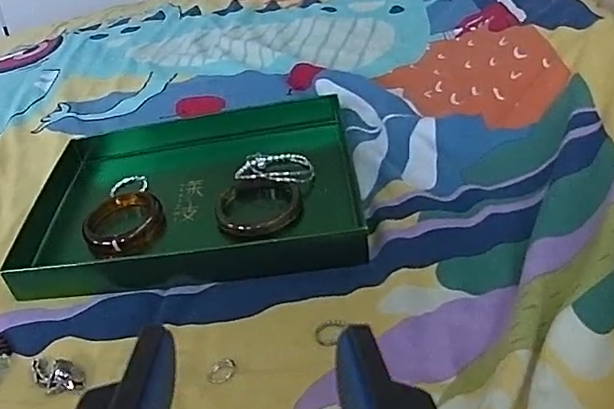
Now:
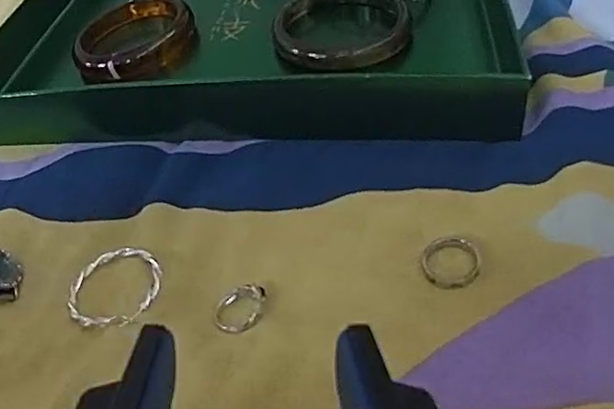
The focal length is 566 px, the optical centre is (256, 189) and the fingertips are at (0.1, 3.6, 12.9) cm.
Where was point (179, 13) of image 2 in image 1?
[151, 203]
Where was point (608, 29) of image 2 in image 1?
[427, 182]
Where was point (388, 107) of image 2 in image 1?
[290, 254]
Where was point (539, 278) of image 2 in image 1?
[379, 332]
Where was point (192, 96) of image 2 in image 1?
[171, 261]
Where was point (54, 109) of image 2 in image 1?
[82, 275]
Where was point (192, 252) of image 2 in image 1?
[189, 348]
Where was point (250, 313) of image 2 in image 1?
[227, 374]
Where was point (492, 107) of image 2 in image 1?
[350, 246]
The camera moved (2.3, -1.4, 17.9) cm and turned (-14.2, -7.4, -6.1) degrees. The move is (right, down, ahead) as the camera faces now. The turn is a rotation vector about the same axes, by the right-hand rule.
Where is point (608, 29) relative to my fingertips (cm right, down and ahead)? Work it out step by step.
In image 1: (427, 182)
Lens distortion: too large to triangulate
Estimated depth: about 24.3 cm
Right of the camera: about 18.3 cm
Down from the camera: about -8.3 cm
From the fingertips = (right, down, depth) - fingertips = (18.3, -8.3, 24.3) - (0.1, 3.6, 12.9) = (18.2, -11.9, 11.4) cm
Between the fingers? no
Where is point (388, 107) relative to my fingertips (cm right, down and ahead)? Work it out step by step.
In image 1: (290, 254)
Lens distortion: too large to triangulate
Estimated depth: about 22.5 cm
Right of the camera: about 5.4 cm
Down from the camera: about -3.4 cm
From the fingertips = (right, down, depth) - fingertips = (5.4, -3.4, 22.5) - (0.1, 3.6, 12.9) = (5.3, -7.0, 9.6) cm
Between the fingers? no
